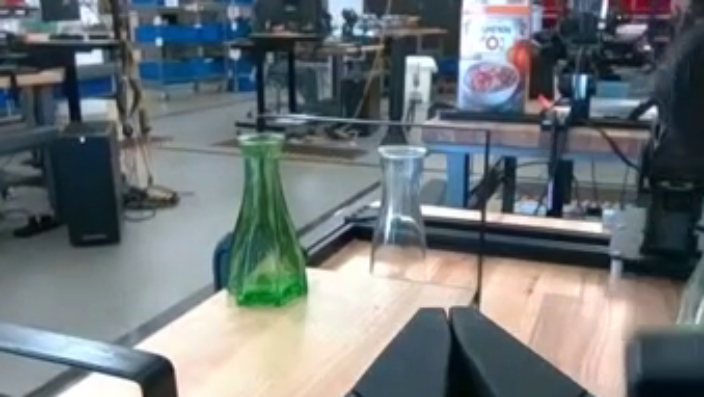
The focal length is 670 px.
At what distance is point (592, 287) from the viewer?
0.68 metres

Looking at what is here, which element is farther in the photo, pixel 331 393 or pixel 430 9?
pixel 430 9

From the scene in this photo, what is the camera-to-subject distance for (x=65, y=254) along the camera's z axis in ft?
11.34

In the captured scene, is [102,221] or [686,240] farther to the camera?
[102,221]

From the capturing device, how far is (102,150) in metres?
3.60

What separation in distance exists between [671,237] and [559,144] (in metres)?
1.10

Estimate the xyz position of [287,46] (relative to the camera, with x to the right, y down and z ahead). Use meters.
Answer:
(-0.466, -1.123, 5.095)

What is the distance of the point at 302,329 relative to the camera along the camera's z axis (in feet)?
1.59

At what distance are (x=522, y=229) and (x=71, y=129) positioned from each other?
3.34 m

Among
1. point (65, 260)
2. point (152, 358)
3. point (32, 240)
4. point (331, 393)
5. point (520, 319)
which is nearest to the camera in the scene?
point (152, 358)

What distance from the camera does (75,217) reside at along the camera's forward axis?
362.5 centimetres

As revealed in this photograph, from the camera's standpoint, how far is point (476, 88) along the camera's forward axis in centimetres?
201.8

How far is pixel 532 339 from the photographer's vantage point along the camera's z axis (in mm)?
566

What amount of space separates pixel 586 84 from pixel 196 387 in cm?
164.9

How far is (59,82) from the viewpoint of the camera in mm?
3843

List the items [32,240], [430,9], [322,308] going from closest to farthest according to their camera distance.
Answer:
1. [322,308]
2. [32,240]
3. [430,9]

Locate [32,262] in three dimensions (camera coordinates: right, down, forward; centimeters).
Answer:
(-155.1, 31.8, 335.7)

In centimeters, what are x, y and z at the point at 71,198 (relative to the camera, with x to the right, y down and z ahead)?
(-146.1, 0.4, 361.6)

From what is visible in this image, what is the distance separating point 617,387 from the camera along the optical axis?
48.5cm

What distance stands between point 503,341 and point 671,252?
0.70 m

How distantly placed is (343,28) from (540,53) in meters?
3.23

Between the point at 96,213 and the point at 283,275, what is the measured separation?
3.35m

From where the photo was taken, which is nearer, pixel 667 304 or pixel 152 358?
pixel 152 358
